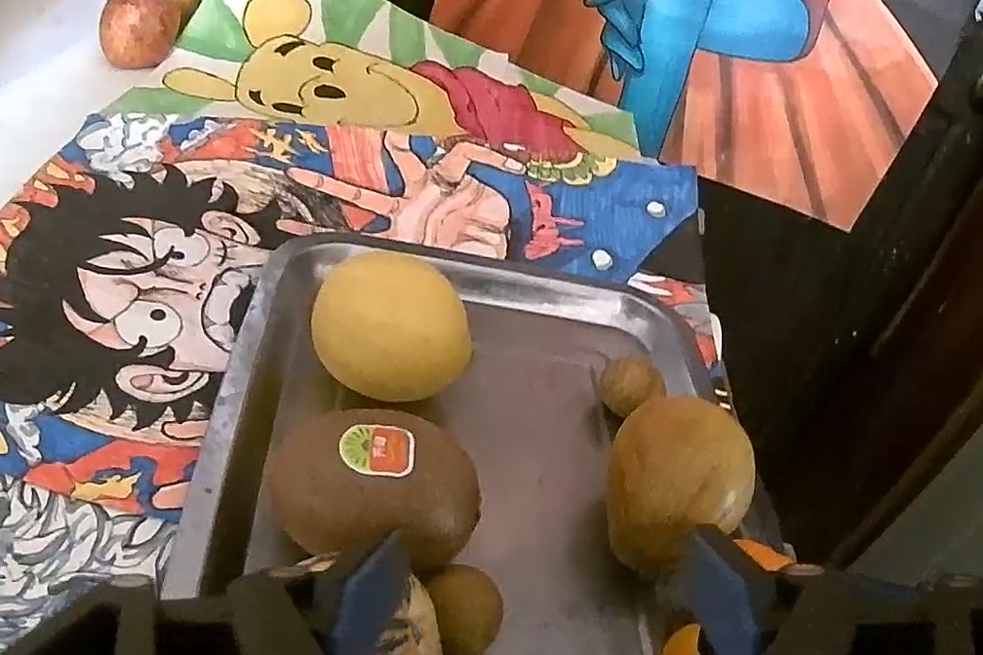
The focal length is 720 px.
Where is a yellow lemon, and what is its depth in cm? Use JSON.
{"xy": [390, 327], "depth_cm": 25.3}
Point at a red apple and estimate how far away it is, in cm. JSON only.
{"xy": [132, 25], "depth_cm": 40.3}
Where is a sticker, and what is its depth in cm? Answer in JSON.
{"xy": [379, 450], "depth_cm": 19.8}
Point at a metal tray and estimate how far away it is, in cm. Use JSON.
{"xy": [539, 311], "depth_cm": 35.3}
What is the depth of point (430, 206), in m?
0.378
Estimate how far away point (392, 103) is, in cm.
50.3
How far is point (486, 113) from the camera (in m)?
0.537
